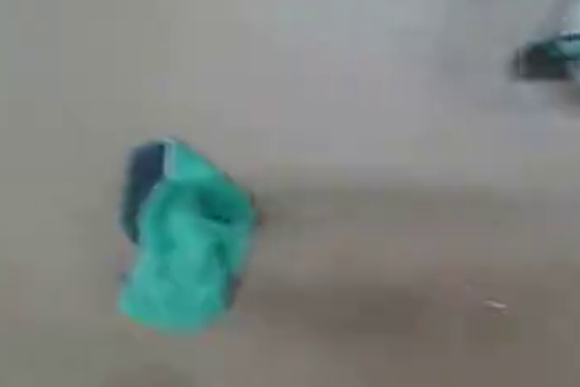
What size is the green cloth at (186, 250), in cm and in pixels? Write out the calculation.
Real size: about 12.5 cm
Endpoints: (158, 327), (218, 168)
Size in pixels = sqrt((218 - 158)^2 + (327 - 168)^2) = 170 px
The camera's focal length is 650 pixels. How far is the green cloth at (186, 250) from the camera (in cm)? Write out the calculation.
Distance from the camera = focal length * real size / size in pixels = 650 * 12.5 / 170 = 47.8 cm
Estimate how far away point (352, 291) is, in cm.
50.1
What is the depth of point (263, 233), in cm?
49.6
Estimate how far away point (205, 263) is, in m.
0.459
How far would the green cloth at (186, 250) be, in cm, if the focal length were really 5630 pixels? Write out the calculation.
Distance from the camera = focal length * real size / size in pixels = 5630 * 12.5 / 170 = 414.0 cm
